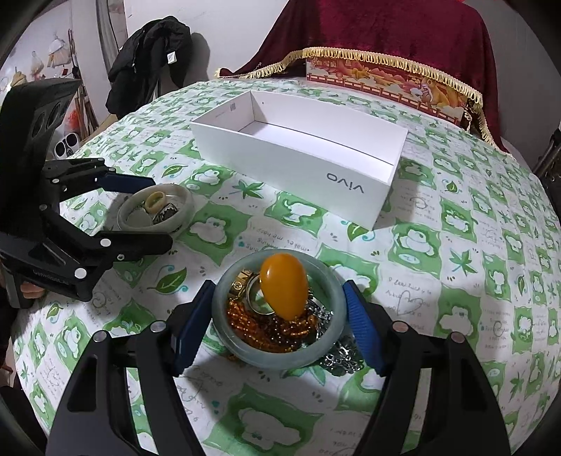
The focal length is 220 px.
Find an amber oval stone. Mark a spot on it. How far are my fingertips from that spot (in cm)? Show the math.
Where the fingertips would meet: pixel (280, 288), depth ≈ 12.9 cm
Amber oval stone: pixel (284, 291), depth ≈ 9.4 cm
Ahead = object depth − fingertip depth = 9.4 − 12.9 = -3.5 cm
Right of the fingertips ≈ 0.2 cm
Down from the fingertips ≈ -0.8 cm
Total distance = √(ahead² + right² + down²) = √((-3.5)² + 0.2² + (-0.8)²) = 3.6 cm
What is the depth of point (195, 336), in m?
0.08
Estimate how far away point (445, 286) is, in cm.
11.1
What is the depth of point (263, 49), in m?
0.42
